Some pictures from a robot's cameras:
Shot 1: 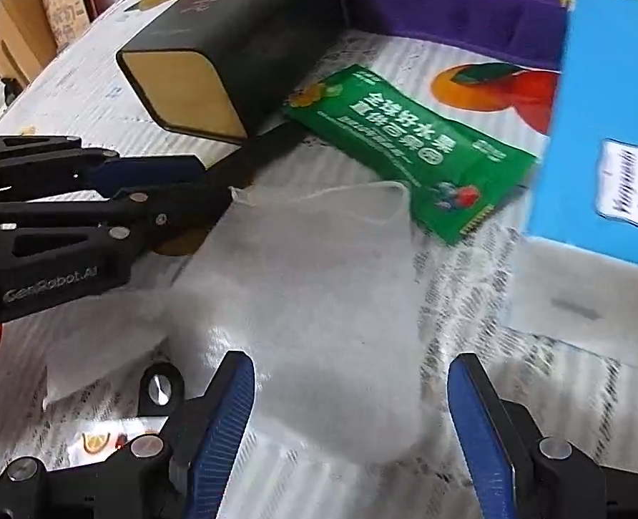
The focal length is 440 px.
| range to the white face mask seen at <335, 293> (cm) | 16.4 |
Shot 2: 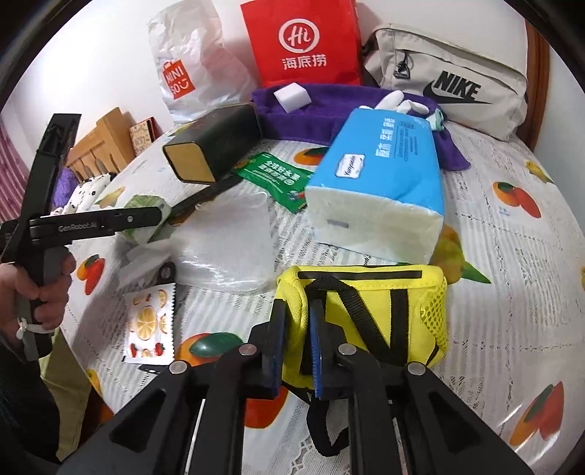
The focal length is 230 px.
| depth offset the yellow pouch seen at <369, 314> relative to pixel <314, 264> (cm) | -4.7 |
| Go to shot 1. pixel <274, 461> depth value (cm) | 13.7 |
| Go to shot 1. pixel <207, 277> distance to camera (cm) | 18.0 |
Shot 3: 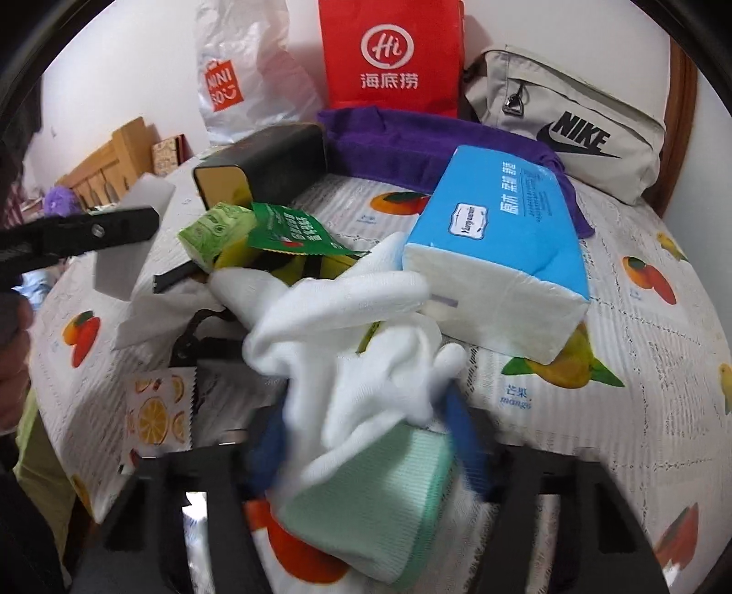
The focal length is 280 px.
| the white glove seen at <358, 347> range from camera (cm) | 11.2 |
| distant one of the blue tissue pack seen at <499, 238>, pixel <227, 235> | pixel <227, 235> |
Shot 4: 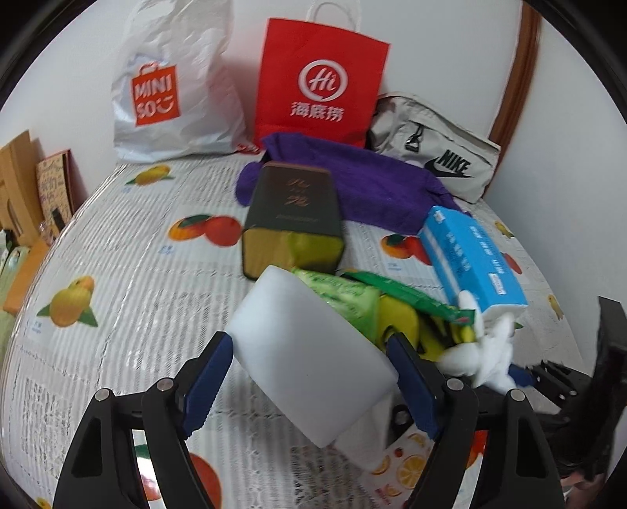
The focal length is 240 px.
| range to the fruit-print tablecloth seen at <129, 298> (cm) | 17.1 |
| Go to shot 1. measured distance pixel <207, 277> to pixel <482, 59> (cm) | 18.9 |
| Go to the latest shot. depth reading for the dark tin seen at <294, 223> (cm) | 17.7 |
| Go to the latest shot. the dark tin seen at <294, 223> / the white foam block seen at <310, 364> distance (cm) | 10.9 |
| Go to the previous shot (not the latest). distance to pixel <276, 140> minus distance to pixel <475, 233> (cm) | 9.5 |
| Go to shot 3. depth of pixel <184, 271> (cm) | 19.0 |
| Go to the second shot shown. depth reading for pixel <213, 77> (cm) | 36.1 |
